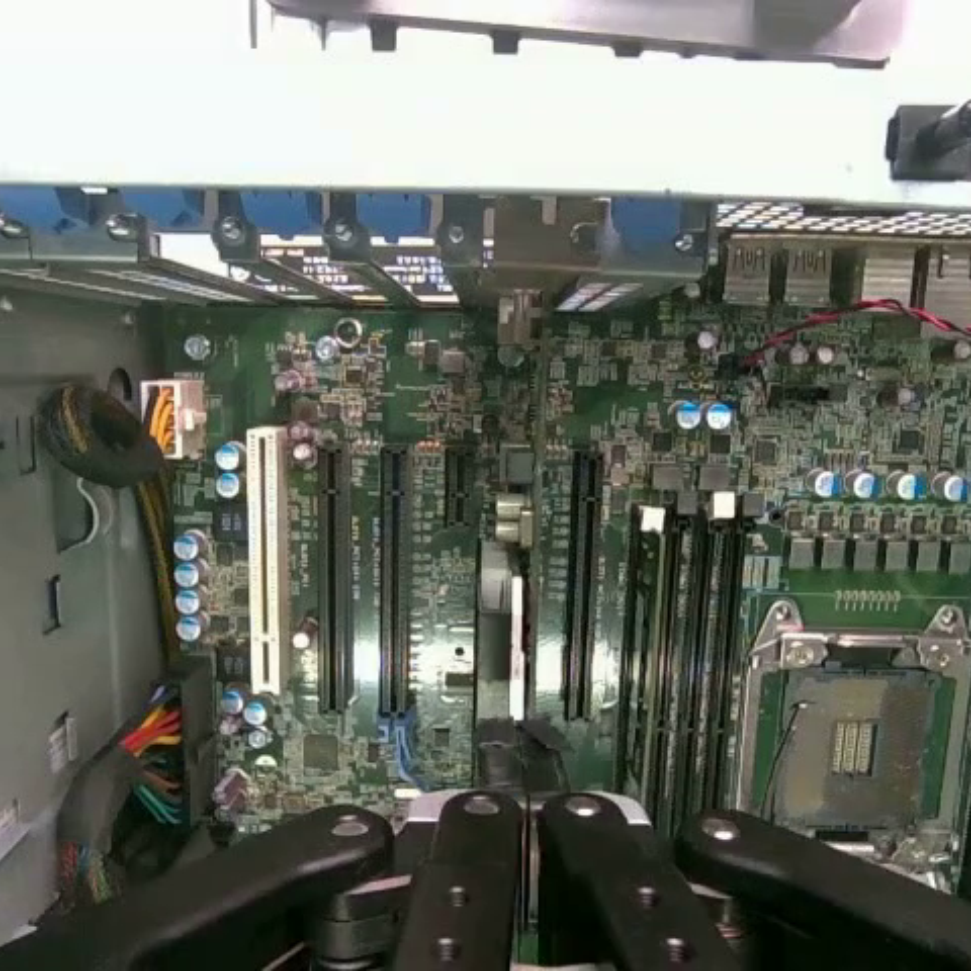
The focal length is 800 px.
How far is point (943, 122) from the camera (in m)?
0.10
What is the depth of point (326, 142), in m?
0.10
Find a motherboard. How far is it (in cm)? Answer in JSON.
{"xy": [804, 427], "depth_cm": 25.4}
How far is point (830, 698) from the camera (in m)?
0.27
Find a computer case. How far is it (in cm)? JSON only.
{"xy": [442, 122], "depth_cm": 10.0}
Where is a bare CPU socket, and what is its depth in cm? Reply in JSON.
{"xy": [854, 741], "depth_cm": 27.0}
